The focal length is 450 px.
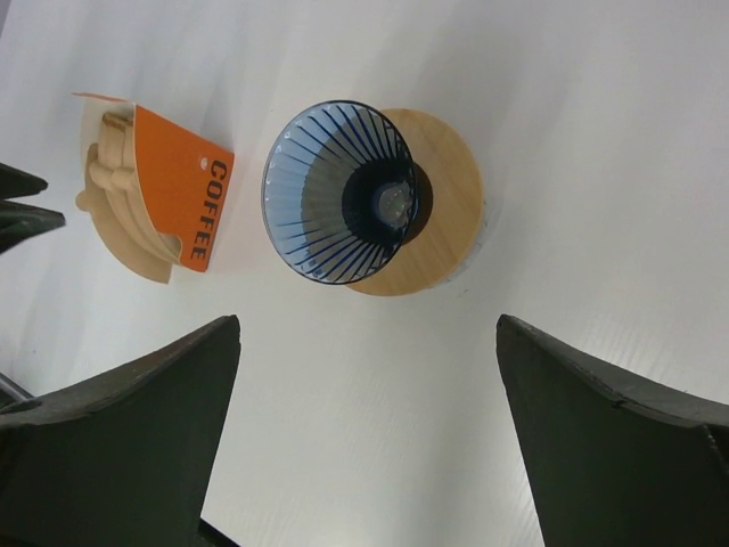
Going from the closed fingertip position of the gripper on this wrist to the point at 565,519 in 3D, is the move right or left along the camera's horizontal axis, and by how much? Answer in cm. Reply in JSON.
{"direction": "right", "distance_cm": 4.5}

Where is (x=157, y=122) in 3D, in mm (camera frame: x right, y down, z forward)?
(-168, -122, 350)

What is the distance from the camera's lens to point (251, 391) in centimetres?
43.5

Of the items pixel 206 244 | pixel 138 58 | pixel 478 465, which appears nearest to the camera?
pixel 478 465

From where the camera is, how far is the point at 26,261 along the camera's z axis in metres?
0.551

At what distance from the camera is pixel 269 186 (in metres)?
0.251

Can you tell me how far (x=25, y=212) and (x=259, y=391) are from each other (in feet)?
0.789

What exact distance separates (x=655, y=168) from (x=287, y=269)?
0.315m

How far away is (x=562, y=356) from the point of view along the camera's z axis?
103mm

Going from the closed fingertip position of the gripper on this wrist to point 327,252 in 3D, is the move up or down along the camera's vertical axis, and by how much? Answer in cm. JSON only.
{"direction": "up", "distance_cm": 3.1}

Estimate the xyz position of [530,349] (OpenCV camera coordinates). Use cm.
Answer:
(4.3, 1.9, 11.8)

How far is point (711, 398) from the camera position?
30.9 cm

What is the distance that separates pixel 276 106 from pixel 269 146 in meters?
0.040

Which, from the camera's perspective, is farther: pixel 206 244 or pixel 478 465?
pixel 206 244

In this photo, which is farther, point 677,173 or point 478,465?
point 478,465

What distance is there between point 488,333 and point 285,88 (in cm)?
30.0

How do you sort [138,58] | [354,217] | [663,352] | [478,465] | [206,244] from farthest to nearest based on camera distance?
1. [138,58]
2. [206,244]
3. [478,465]
4. [663,352]
5. [354,217]

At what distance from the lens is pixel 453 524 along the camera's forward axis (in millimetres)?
365

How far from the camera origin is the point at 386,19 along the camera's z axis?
1.317 ft

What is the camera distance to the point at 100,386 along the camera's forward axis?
0.089m

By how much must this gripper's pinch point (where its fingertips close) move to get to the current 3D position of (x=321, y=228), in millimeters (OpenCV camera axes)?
(-29, -47, 129)

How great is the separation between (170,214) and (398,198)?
0.207 metres

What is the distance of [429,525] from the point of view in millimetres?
372

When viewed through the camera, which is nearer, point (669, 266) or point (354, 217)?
point (354, 217)

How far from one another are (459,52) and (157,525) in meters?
0.394

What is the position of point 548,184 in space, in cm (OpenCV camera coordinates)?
(14.1, -7.3, 35.1)

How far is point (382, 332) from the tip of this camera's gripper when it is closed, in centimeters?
24.5
